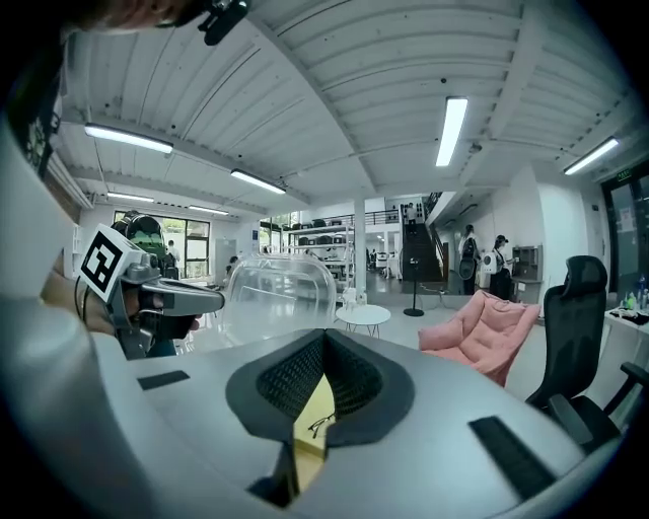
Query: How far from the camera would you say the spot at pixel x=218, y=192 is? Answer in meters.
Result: The spot at pixel x=218, y=192 sits about 3.571 meters away.
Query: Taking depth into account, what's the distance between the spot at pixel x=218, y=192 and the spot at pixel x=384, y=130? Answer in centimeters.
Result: ~419.1 centimeters
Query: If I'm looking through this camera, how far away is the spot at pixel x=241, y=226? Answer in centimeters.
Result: Maybe 540.9 centimeters.
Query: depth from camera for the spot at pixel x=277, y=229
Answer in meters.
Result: The spot at pixel x=277, y=229 sits about 4.972 meters away.
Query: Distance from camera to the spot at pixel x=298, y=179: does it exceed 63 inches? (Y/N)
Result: Y.
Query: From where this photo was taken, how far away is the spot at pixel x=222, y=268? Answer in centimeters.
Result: Looks like 512.4 centimeters.
